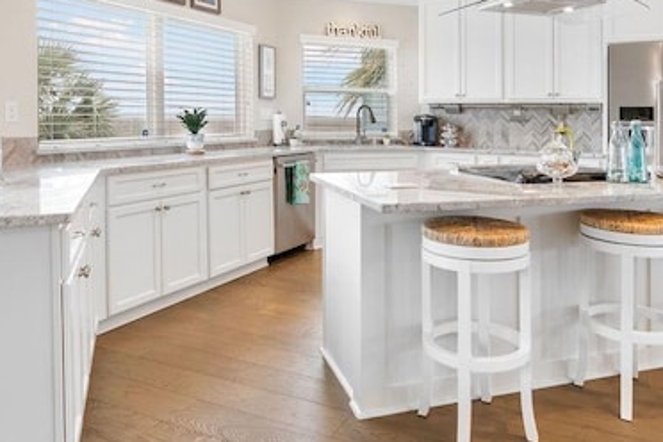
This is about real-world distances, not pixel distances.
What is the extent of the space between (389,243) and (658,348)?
149cm

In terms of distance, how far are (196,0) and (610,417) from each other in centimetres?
394

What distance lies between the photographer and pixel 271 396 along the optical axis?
102 inches

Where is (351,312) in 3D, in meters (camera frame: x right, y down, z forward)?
(0.09, 0.37, 2.48)

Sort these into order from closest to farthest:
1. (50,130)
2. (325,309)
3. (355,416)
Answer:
(355,416)
(325,309)
(50,130)

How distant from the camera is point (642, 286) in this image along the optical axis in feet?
8.97

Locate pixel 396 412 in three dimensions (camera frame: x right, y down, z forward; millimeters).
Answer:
(261, 743, 2419)

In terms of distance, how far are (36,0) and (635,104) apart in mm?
4172

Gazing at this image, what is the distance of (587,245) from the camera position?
8.10ft

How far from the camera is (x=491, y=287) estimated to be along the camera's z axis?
249cm

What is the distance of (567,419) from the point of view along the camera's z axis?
7.65ft

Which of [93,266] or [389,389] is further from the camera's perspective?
[93,266]

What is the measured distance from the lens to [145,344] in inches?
126

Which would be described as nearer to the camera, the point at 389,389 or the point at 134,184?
the point at 389,389

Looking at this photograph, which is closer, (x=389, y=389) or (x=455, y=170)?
(x=389, y=389)

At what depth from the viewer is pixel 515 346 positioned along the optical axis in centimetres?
240

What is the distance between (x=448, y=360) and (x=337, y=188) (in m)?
0.82

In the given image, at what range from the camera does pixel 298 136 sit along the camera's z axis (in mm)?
5603

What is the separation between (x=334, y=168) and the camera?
5.25m

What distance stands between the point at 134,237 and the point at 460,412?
2.13 meters

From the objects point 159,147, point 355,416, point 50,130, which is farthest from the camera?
point 159,147

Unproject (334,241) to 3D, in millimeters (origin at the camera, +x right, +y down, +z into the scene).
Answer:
(16, 86, 2713)

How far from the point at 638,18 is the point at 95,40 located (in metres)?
3.97
